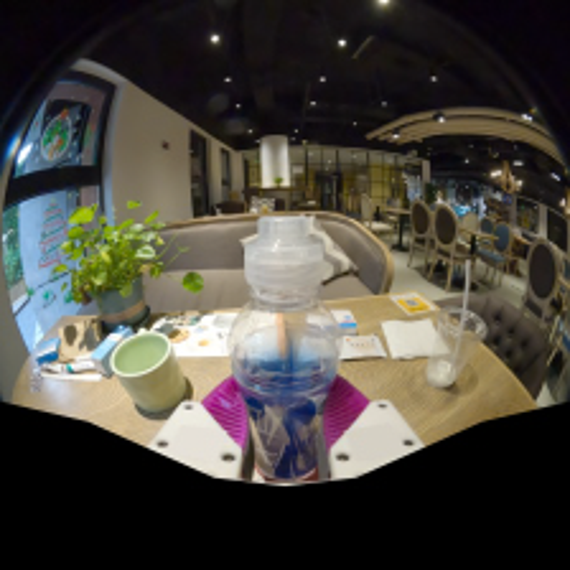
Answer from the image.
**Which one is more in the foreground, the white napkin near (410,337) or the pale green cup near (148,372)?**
pale green cup

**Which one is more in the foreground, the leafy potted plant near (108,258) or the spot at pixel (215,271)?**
leafy potted plant near (108,258)

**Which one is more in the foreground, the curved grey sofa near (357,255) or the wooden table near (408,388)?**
wooden table

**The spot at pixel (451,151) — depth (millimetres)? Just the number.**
3852

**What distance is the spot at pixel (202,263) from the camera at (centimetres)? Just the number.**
140.1

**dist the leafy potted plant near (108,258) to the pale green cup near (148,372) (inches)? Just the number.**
9.8

